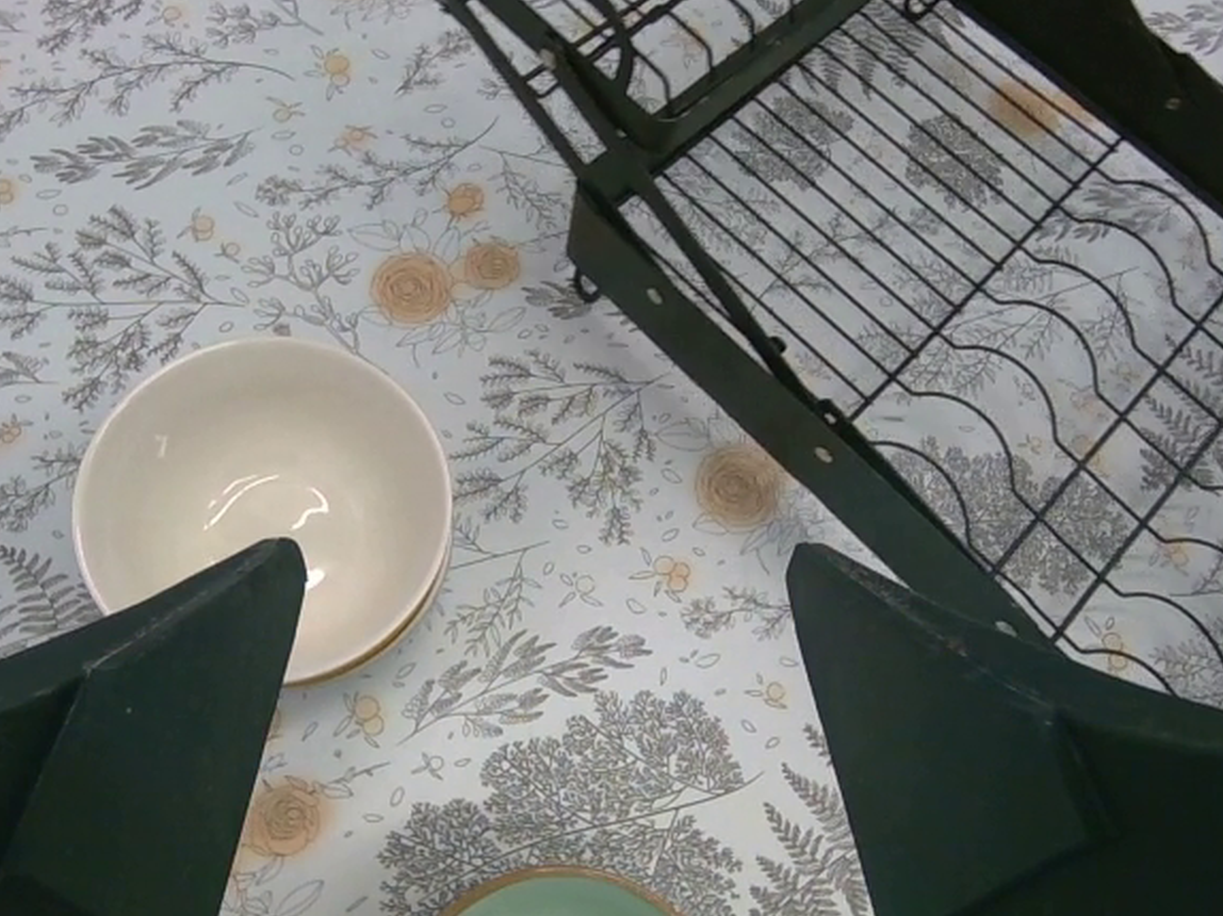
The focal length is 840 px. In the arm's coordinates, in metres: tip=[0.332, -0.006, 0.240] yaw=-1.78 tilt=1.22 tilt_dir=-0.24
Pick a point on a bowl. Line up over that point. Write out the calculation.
Bowl: at (258, 439)
Spot straight below the gripper: (502, 674)
Gap right in the picture ~ -0.093 m
Gap up in the picture ~ 0.075 m
Picture right, in the arm's axes = (cos(yaw), sin(yaw)) = (cos(-1.78), sin(-1.78)) = (-0.208, -0.978)
Picture up, in the arm's axes = (-sin(yaw), cos(yaw)) = (0.978, -0.208)
Move = gap right * picture right + gap up * picture up = -0.093 * (-0.208, -0.978) + 0.075 * (0.978, -0.208) = (0.093, 0.075) m
New position = tip + move = (0.332, -0.006) + (0.093, 0.075) = (0.425, 0.069) m
Length of the move = sqrt(0.093**2 + 0.075**2) = 0.119 m
Already lined up (within 0.02 m)? 0.119 >= 0.02, so no
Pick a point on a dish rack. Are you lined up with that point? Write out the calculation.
Dish rack: at (917, 201)
Spot straight below the gripper: (502, 674)
Gap right in the picture ~ 0.214 m
Gap up in the picture ~ 0.247 m
Picture right, in the arm's axes = (cos(yaw), sin(yaw)) = (cos(-1.78), sin(-1.78)) = (-0.208, -0.978)
Picture up, in the arm's axes = (-sin(yaw), cos(yaw)) = (0.978, -0.208)
Move = gap right * picture right + gap up * picture up = 0.214 * (-0.208, -0.978) + 0.247 * (0.978, -0.208) = (0.197, -0.261) m
New position = tip + move = (0.332, -0.006) + (0.197, -0.261) = (0.529, -0.267) m
Length of the move = sqrt(0.197**2 + (-0.261)**2) = 0.327 m
Lined up (within 0.02 m)? 0.327 >= 0.02, so no
